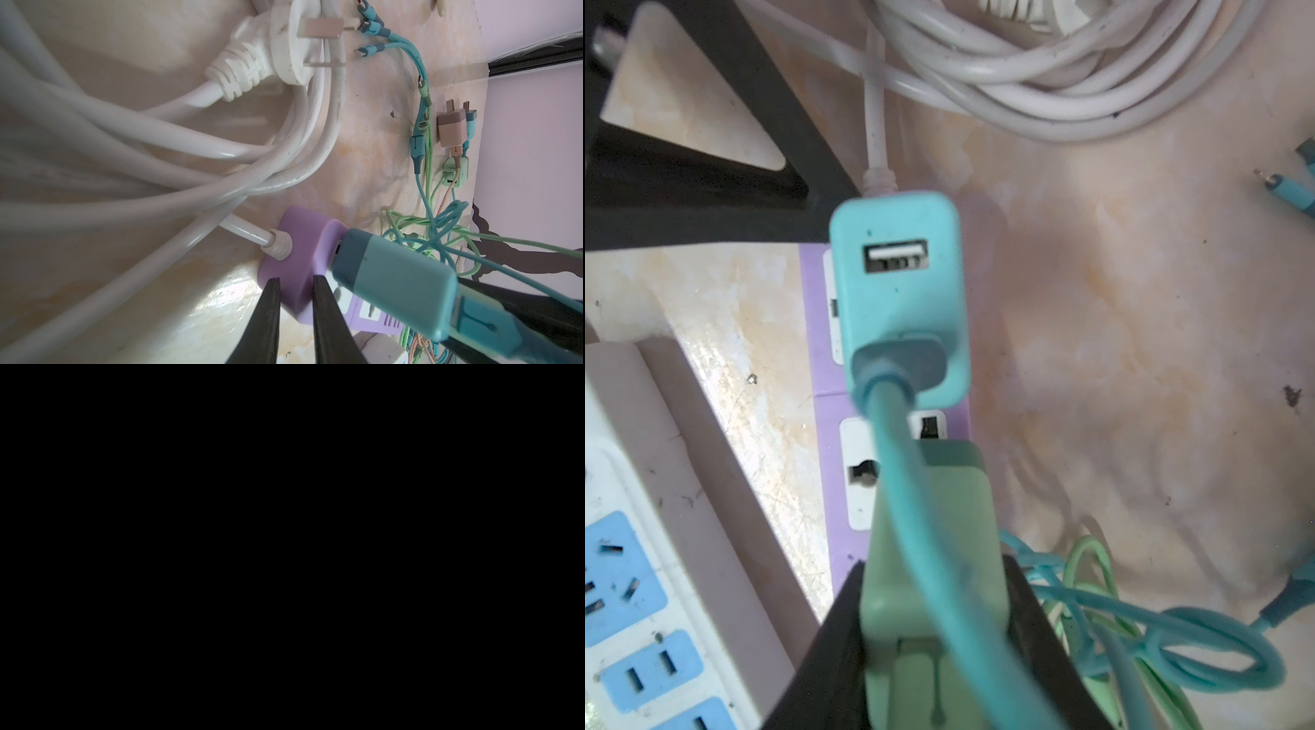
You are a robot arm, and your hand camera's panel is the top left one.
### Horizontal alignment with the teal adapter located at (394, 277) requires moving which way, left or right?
Right.

